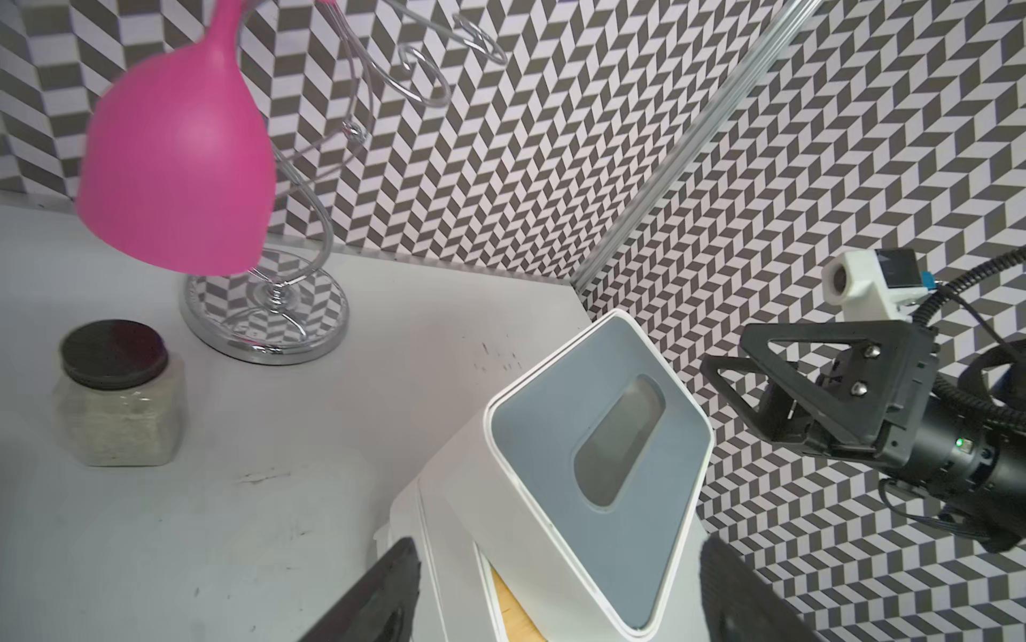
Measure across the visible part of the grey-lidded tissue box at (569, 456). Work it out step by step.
Physical size: about 13.5 cm
Edge pixels: (507, 388), (674, 571)
Size in pixels = sqrt((674 - 507)^2 + (571 - 388)^2) = 248 px
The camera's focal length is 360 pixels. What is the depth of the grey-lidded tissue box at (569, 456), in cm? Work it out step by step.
Depth = focal length * physical size / size in pixels = 360 * 13.5 / 248 = 19.6 cm
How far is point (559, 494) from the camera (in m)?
0.19
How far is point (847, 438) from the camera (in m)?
0.19
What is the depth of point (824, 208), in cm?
55.4
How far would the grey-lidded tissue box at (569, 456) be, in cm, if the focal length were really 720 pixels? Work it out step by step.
Depth = focal length * physical size / size in pixels = 720 * 13.5 / 248 = 39.2 cm
